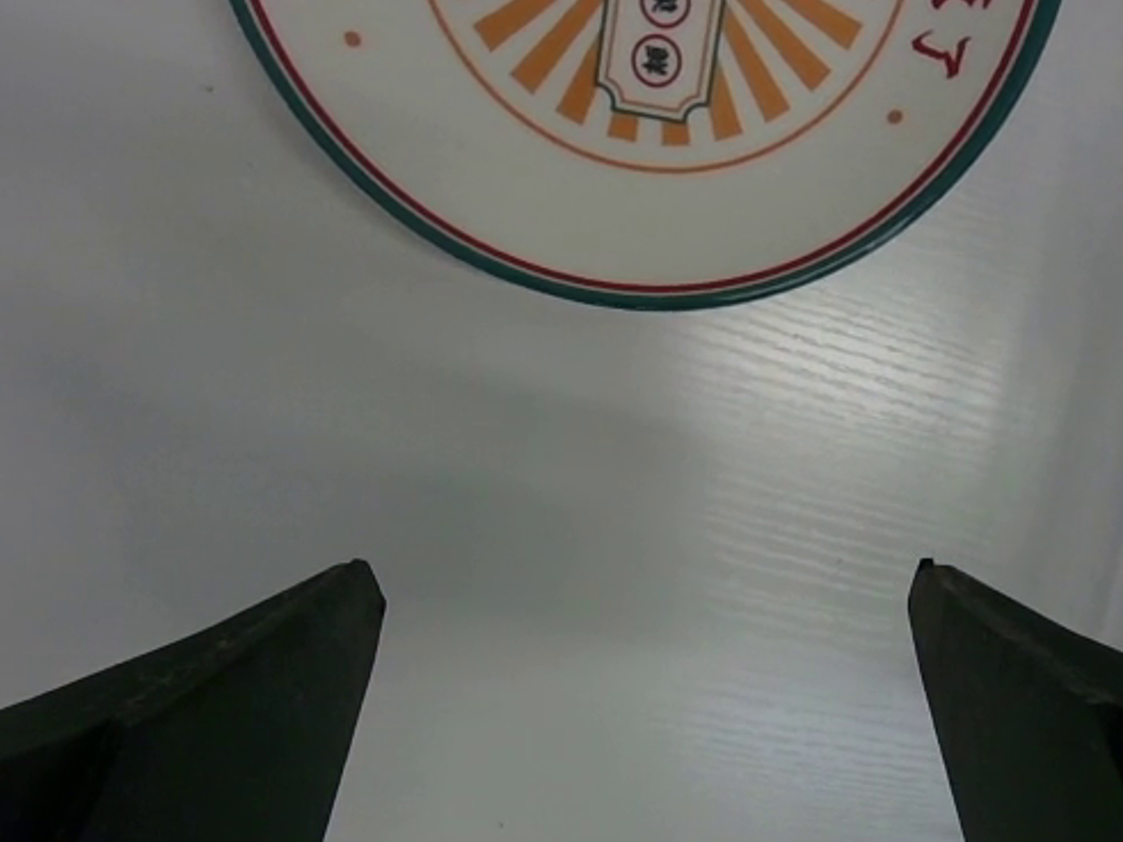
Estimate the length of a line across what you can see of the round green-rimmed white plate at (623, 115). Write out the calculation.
Real span ~ 16.8 cm
Edges: (296, 115), (1005, 115)
Apparent span = 1005 - 296 = 709 px
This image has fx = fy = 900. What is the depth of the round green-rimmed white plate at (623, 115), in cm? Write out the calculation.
Depth = focal length * real span / apparent span = 900 * 16.8 / 709 = 21.3 cm
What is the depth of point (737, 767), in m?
0.270
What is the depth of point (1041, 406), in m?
0.258
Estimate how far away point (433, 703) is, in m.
0.254
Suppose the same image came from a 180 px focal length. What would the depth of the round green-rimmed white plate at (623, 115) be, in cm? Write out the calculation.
Depth = focal length * real span / apparent span = 180 * 16.8 / 709 = 4.3 cm
